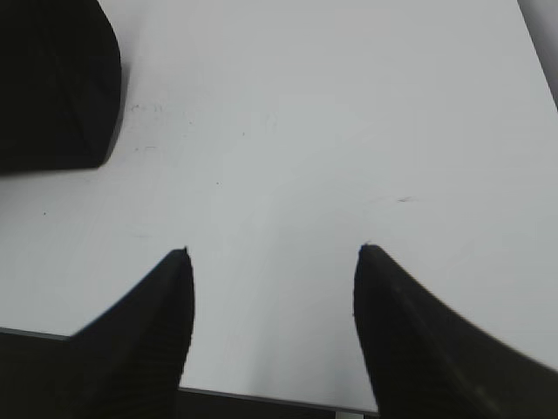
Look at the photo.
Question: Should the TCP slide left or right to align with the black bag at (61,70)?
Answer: left

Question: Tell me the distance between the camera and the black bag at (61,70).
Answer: 346mm

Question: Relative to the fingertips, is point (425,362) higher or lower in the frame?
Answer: lower

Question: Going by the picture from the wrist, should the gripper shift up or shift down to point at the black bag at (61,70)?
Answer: up

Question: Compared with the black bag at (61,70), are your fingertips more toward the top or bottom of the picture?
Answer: bottom

